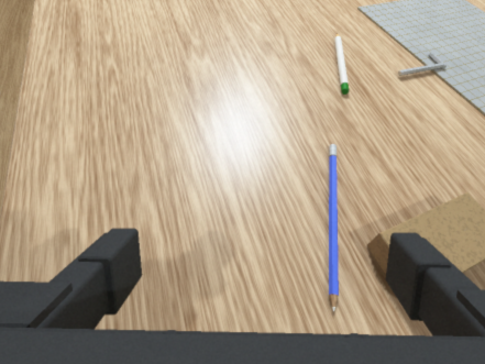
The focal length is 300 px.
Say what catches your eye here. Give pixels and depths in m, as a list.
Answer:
- box [451, 233]: 0.214 m
- hex key [425, 69]: 0.352 m
- pencil [333, 228]: 0.234 m
- pen [341, 65]: 0.344 m

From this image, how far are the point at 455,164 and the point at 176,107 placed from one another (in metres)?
0.286

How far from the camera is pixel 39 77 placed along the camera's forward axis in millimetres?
316

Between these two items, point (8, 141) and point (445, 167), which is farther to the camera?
point (8, 141)

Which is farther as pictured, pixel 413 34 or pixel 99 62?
pixel 413 34

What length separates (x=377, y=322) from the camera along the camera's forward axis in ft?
0.674

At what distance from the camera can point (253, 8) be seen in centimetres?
42.0

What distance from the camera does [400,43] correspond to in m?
0.389

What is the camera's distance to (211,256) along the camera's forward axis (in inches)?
8.87

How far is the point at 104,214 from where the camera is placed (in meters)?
0.239

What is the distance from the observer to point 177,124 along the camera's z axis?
0.956ft

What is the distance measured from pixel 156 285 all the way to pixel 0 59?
1.569 m

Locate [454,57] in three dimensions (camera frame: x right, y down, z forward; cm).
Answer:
(29.0, -17.0, 37.8)

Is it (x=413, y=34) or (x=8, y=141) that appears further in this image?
(x=8, y=141)

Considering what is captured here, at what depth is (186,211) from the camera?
0.243 meters

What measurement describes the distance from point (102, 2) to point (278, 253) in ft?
1.339

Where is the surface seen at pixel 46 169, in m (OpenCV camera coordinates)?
(-0.162, -0.012, 0.258)

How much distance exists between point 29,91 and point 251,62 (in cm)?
23.3
